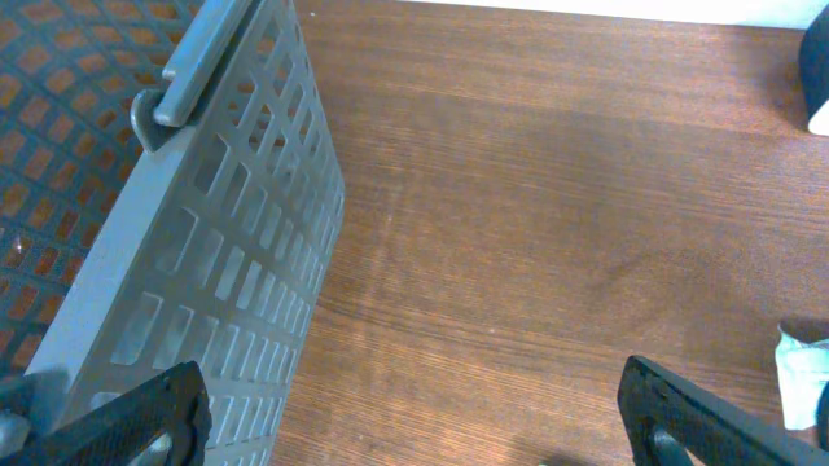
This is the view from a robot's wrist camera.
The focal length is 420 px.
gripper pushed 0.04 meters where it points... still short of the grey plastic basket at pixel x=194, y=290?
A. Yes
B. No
A

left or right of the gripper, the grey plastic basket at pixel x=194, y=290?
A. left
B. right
A

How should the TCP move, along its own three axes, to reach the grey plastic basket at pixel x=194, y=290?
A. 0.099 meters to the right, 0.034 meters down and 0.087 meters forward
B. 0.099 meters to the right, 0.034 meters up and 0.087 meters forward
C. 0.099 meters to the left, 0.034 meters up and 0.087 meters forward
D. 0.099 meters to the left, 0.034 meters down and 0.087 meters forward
D

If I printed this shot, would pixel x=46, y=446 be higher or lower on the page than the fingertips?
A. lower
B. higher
A

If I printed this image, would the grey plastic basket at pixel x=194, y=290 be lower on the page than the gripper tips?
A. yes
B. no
B

